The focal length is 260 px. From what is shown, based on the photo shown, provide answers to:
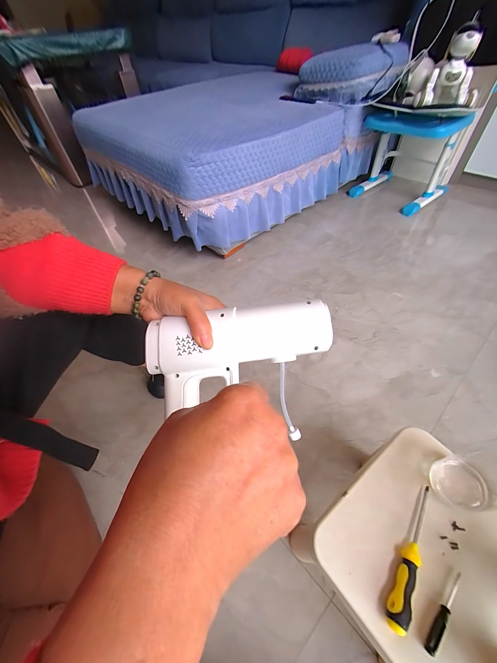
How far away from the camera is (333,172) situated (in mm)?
1281

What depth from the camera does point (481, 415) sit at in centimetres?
64.7

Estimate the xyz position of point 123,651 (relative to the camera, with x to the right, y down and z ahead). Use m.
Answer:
(-0.038, 0.097, 0.079)

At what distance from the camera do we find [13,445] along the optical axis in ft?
1.047

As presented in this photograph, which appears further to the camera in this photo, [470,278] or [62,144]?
[62,144]

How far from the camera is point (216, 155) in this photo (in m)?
0.836

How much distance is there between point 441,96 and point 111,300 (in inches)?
59.75

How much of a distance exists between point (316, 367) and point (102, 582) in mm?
718

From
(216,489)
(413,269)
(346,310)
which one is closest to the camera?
(216,489)

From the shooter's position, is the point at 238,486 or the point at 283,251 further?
the point at 283,251

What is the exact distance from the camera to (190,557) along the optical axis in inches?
3.81

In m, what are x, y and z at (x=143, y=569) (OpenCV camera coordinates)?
(-0.037, 0.083, 0.091)

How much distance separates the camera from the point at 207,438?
119 mm

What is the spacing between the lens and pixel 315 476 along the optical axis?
580 millimetres

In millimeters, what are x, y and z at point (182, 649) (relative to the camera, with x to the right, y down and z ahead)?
(-22, 106, 87)

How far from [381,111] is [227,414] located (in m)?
1.563

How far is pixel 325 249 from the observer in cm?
114.2

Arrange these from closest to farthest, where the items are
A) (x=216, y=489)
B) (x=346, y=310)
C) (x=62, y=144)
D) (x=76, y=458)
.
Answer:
1. (x=216, y=489)
2. (x=76, y=458)
3. (x=346, y=310)
4. (x=62, y=144)

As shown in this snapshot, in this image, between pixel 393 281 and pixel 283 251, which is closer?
pixel 393 281

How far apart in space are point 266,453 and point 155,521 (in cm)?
5.3

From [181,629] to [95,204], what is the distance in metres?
2.236

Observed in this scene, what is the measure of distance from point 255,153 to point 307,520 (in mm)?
1097

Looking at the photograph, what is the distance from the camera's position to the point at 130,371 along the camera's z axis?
2.612 feet
